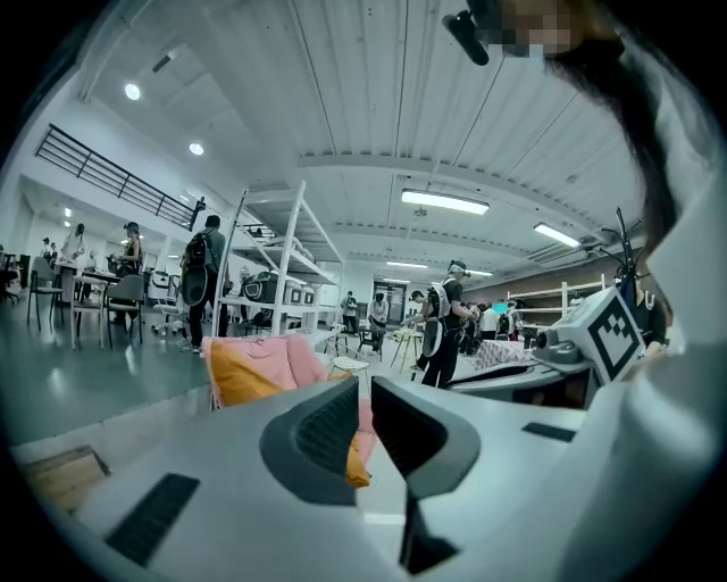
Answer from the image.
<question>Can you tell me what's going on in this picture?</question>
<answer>A fisheye view past a gripper's dark jaws shows a large, bright indoor workspace with white shelving, chairs and tables, where several people, some wearing backpacks, are standing around.</answer>
<question>Would the spot @ (245, 373) be farther from the viewpoint than point (235, 250)? (Y/N)</question>
<answer>N.</answer>
<question>How far does the spot @ (245, 373) sit from point (441, 237) (feet)?</question>
<answer>13.5 ft or so.</answer>
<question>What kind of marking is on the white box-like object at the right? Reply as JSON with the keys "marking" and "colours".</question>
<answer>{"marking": "square fiducial-style marker with a blocky pattern", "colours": ["black", "white"]}</answer>
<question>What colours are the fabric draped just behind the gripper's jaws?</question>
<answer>Pink and orange-yellow</answer>
